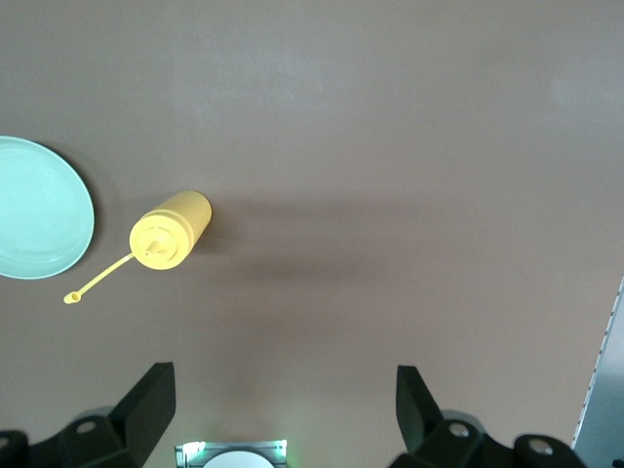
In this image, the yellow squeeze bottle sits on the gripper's left.
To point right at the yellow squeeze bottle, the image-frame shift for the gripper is up.
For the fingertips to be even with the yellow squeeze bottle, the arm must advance 233 millimeters.
